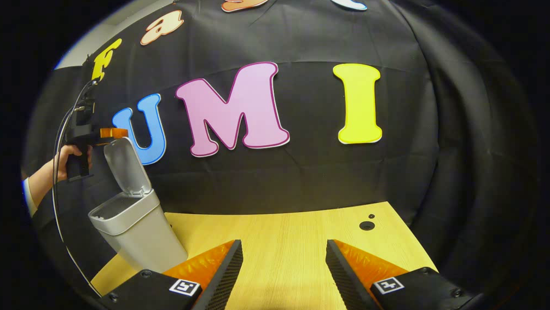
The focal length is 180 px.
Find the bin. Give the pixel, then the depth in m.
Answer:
(137, 229), 0.313 m

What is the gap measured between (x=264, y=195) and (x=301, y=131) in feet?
1.00

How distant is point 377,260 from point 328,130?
1.673 ft

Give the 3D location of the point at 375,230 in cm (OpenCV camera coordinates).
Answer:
(34.6, 28.1, 47.5)

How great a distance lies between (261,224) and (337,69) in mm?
691

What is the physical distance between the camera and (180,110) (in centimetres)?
56.0

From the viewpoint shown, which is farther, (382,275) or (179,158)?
(179,158)

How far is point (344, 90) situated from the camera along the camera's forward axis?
1.675ft

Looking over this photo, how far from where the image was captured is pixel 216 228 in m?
0.63

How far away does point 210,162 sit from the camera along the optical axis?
2.031 ft

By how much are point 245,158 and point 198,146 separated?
0.18m

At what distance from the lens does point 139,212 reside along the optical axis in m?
0.34

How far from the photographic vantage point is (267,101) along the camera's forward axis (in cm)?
53.1

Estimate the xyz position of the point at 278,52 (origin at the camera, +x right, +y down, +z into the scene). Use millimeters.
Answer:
(10, -387, 489)

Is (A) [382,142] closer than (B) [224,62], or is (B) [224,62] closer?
(B) [224,62]

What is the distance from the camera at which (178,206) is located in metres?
0.72

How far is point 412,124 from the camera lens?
0.52 meters

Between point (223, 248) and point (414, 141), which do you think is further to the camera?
point (414, 141)
